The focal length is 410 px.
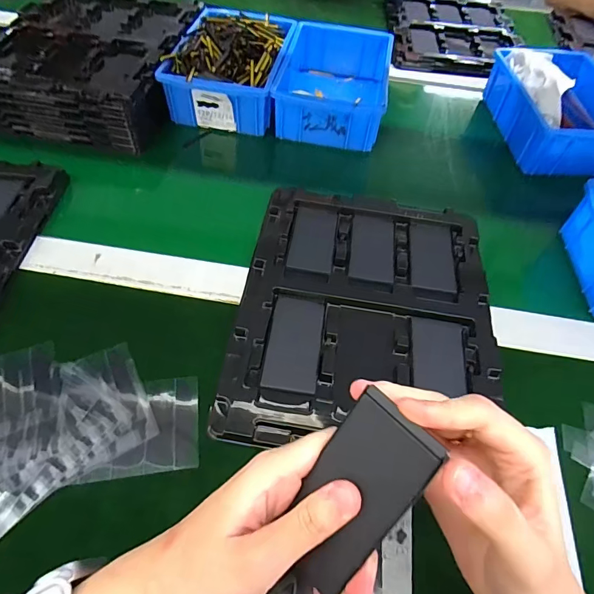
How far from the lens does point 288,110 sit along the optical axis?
49.1 centimetres

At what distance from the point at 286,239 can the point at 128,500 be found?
0.261 metres

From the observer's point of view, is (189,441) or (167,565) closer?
(167,565)

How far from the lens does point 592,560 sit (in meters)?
0.270

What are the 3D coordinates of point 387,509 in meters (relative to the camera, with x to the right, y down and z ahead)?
(0.039, 0.092, 0.177)

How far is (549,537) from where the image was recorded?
0.173m

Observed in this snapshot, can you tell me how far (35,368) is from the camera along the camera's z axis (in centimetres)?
32.4

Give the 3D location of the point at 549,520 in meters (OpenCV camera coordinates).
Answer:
(0.111, 0.098, 0.179)

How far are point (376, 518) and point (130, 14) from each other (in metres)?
0.705

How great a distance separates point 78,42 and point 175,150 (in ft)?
0.584

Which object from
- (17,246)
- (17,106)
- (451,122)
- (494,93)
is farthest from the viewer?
(451,122)

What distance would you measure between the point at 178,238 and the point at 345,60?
0.366 meters

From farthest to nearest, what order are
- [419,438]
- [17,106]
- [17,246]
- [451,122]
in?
1. [451,122]
2. [17,106]
3. [17,246]
4. [419,438]

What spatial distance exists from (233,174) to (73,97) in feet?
0.672

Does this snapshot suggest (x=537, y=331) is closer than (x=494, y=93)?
Yes

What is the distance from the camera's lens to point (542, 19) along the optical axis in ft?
2.532

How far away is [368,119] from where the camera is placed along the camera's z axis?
48.0 centimetres

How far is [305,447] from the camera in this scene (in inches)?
7.86

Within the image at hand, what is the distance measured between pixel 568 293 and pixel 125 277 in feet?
1.508

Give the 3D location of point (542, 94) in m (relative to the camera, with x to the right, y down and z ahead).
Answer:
(0.303, -0.250, 0.503)

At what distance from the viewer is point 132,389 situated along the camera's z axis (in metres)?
0.320

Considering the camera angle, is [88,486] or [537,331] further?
[537,331]

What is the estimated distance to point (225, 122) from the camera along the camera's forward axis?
52.1 cm
